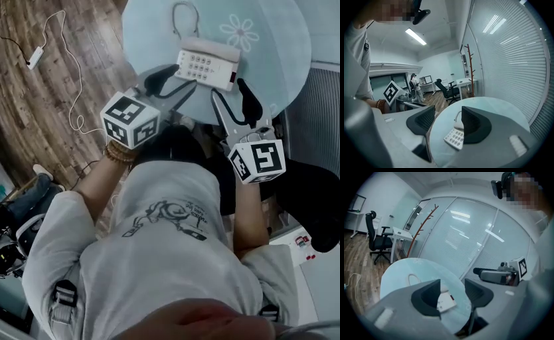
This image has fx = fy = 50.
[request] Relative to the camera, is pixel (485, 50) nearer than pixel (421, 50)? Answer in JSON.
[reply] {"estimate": true}
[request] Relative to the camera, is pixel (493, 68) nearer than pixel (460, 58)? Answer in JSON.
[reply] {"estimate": true}
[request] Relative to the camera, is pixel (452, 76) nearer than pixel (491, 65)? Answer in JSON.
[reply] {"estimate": false}
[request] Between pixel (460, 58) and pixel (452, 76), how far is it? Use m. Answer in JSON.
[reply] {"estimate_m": 1.24}
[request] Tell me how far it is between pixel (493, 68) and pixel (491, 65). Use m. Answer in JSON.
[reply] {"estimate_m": 0.08}
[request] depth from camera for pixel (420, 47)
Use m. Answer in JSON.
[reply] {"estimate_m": 2.61}
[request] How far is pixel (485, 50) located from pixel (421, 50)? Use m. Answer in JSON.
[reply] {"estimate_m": 3.87}
